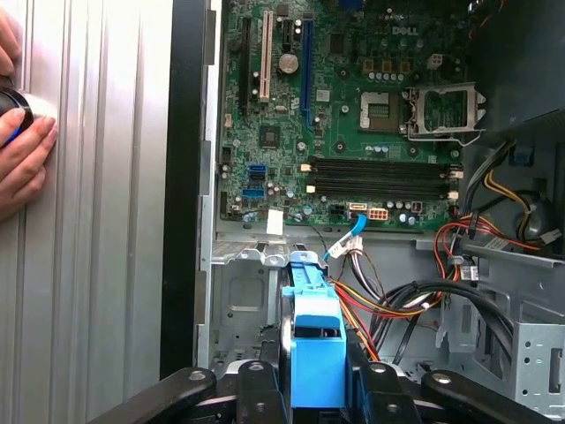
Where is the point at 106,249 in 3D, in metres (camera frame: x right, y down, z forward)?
(-0.190, 0.036, 0.375)

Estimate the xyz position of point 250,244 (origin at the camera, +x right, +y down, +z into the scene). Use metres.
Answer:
(-0.030, 0.026, 0.330)

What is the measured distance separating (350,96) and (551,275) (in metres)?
0.231

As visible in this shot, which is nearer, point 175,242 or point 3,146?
point 175,242

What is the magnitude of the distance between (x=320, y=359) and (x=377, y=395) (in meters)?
0.038

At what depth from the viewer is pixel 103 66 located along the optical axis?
1.213 feet

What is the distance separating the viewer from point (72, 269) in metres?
0.375

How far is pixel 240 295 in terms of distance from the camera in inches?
14.65

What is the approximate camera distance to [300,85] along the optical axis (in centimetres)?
35.4

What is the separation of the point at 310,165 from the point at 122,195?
204 mm

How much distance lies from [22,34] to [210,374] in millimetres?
439

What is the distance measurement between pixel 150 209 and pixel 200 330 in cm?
20.5

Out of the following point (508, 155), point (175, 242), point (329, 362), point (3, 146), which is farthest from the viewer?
point (508, 155)

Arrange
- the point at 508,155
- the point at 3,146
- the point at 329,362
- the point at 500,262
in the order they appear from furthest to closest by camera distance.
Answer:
1. the point at 508,155
2. the point at 3,146
3. the point at 500,262
4. the point at 329,362

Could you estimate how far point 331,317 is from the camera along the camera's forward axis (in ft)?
0.434

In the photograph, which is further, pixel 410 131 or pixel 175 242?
pixel 410 131

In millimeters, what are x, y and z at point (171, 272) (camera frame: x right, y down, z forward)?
(-63, 32, 199)

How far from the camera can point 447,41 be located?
1.157 ft

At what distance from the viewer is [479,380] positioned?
1.020 feet

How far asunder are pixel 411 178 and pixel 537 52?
140 millimetres

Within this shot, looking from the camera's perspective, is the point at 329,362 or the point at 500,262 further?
the point at 500,262

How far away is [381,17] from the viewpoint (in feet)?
1.151

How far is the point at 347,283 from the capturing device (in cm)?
36.5
